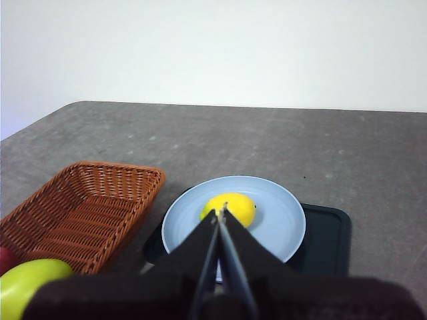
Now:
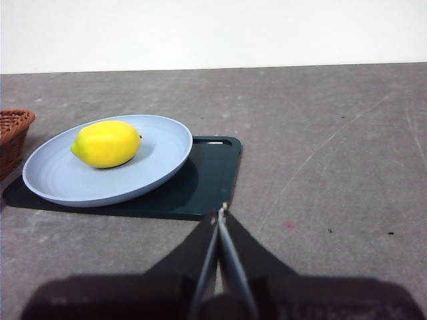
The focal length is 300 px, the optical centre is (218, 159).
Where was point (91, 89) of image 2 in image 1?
[196, 128]
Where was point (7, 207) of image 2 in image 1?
[146, 262]
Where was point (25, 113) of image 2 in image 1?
[157, 173]
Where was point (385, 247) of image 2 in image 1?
out of view
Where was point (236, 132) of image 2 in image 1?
[342, 200]
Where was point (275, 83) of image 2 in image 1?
[378, 135]
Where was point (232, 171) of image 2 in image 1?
[345, 256]
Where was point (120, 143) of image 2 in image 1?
[241, 218]
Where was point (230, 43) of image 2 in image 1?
[330, 86]
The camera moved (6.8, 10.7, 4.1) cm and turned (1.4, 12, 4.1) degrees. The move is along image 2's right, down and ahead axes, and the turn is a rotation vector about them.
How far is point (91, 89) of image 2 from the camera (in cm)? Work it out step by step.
Same point in image 1: (196, 128)
Lens distortion: small
Corrected for the turn = (196, 128) rotated by (-1.4, -12, -4.1) degrees = (129, 138)
Shift in y = 138 − 89 = 49 px
Pixels from centre = 138 − 159 = -21 px
Depth = (focal length × move down − pixels from centre × move ahead) / shift = (300 × 10.7 − (-21) × 4.1) / 49 = (3210 − (-86.1)) / 49 = 3296.1 / 49 = 67.3 cm
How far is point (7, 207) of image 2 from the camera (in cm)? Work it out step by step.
Same point in image 1: (146, 262)
Lens distortion: small
Corrected for the turn = (146, 262) rotated by (-1.4, -12, -4.1) degrees = (83, 286)
Shift in y = 286 − 207 = 79 px
Pixels from centre = 286 − 159 = 127 px
Depth = (focal length × move down − pixels from centre × move ahead) / shift = (300 × 10.7 − 127 × 4.1) / 79 = (3210 − 520.7) / 79 = 2689.3 / 79 = 34.0 cm
